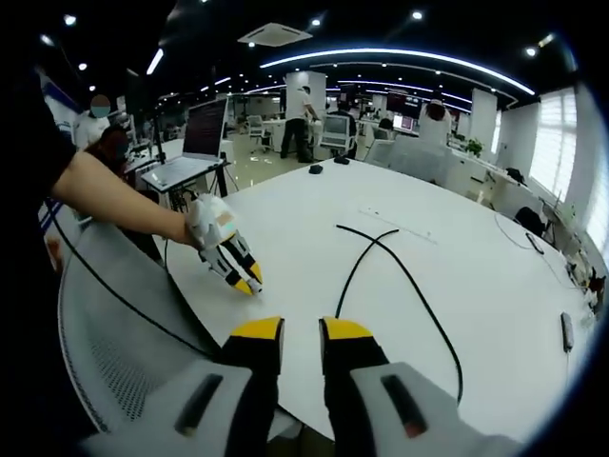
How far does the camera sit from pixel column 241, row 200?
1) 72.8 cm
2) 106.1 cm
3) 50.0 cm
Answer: 1
